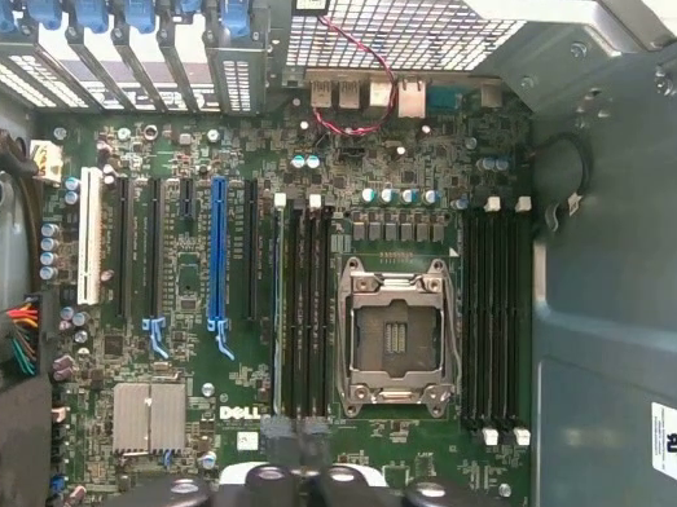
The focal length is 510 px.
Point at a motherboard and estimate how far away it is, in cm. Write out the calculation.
Location: (249, 270)
Endpoints: (61, 301), (527, 297)
Span in pixels = √((527 - 61)² + (301 - 297)²) = 466 px
True span ≈ 30.9 cm
Depth = focal length × true span / span in pixels = 510 × 30.9 / 466 = 33.8 cm
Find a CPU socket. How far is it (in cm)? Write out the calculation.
Location: (395, 331)
Endpoints: (395, 273), (395, 402)
Span in pixels = 402 - 273 = 129 px
True span ≈ 8.5 cm
Depth = focal length × true span / span in pixels = 510 × 8.5 / 129 = 33.6 cm
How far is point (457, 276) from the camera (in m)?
0.341
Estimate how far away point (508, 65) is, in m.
0.281
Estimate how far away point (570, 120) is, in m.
0.298
